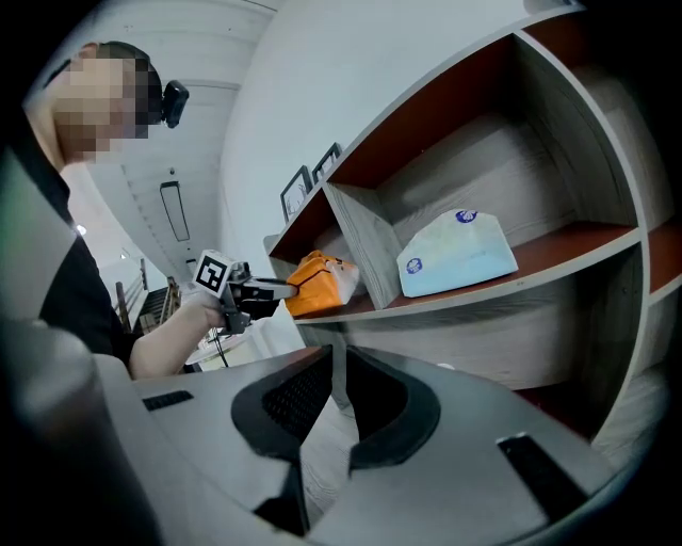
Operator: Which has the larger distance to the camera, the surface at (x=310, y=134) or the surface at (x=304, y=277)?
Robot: the surface at (x=310, y=134)
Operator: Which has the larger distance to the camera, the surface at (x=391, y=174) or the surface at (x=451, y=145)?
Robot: the surface at (x=391, y=174)
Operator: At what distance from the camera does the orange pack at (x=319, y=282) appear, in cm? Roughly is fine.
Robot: 31 cm
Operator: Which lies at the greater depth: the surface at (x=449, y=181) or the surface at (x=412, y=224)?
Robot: the surface at (x=412, y=224)
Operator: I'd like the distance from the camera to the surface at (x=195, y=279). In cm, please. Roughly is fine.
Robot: 22 cm
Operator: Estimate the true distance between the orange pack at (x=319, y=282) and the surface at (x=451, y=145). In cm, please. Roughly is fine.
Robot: 34 cm
